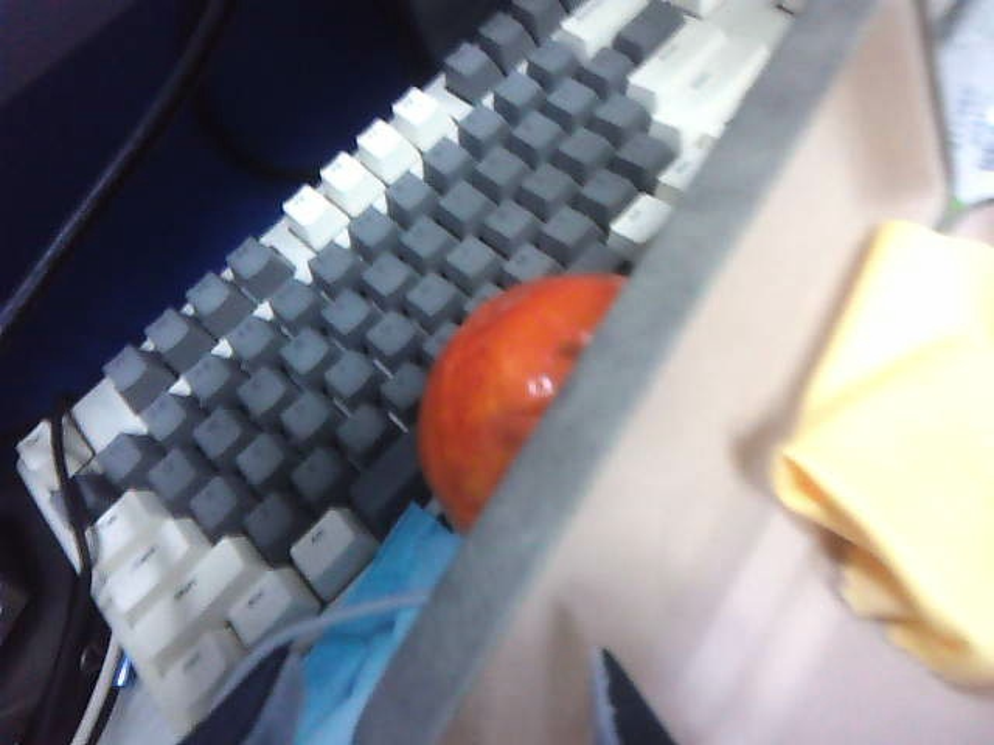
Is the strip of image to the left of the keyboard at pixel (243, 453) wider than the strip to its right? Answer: No.
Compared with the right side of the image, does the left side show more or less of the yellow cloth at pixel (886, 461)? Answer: Less.
